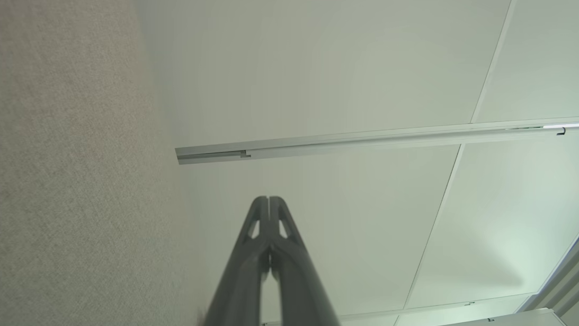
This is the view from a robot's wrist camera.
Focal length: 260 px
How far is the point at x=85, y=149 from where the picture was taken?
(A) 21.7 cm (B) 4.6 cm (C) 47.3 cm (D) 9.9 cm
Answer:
A
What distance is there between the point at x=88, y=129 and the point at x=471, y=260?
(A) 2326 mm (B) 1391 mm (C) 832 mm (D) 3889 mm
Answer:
B
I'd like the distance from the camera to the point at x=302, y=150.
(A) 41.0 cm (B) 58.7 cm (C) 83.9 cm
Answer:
C
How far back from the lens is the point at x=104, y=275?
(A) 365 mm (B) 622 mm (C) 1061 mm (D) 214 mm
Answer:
D
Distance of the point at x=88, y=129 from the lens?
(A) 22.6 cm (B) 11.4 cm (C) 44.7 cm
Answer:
A
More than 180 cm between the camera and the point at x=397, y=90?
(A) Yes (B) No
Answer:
B
